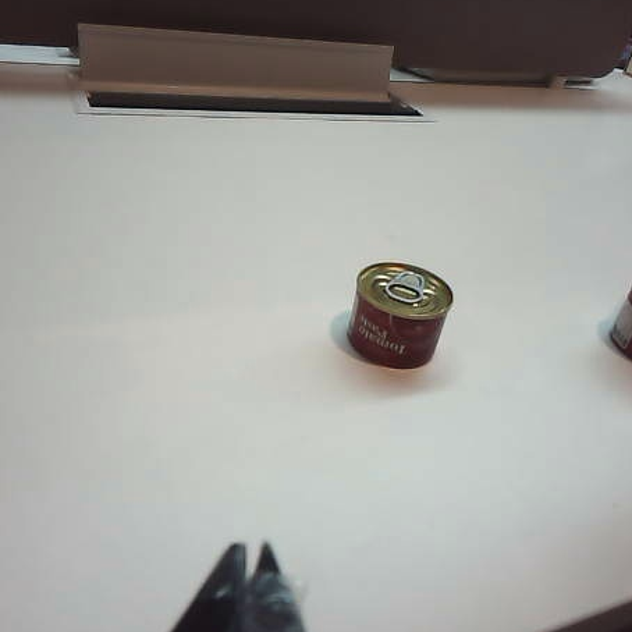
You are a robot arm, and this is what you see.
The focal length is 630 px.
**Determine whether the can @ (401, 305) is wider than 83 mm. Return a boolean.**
false

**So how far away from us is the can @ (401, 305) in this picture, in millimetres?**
335 mm

